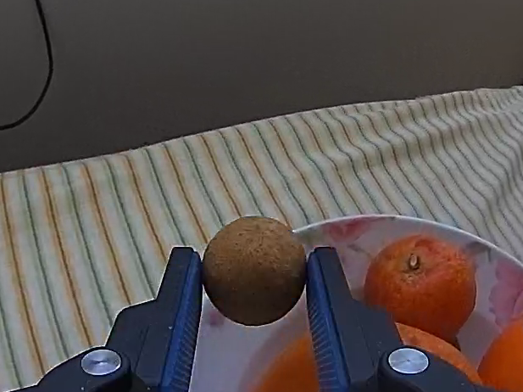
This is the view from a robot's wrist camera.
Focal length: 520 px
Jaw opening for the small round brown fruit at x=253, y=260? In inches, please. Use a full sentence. Measured across, the small round brown fruit at x=253, y=260 comes to 0.9 in.
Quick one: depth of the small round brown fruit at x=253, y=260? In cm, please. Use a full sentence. In this image, the depth of the small round brown fruit at x=253, y=260 is roughly 11.3 cm.
